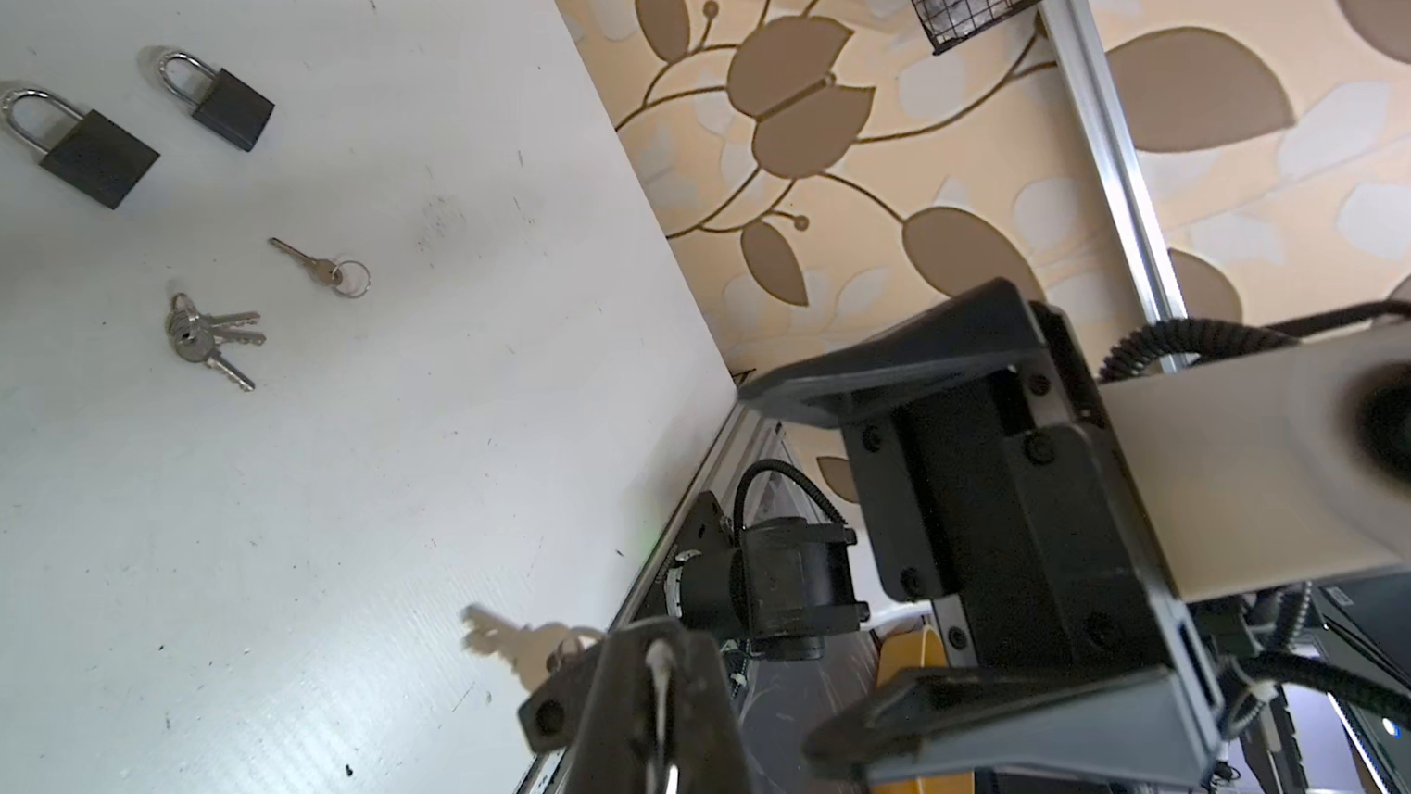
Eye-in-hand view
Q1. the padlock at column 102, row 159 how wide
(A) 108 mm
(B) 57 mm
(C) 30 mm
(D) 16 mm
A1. C

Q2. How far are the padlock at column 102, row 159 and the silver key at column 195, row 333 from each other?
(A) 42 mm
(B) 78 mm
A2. B

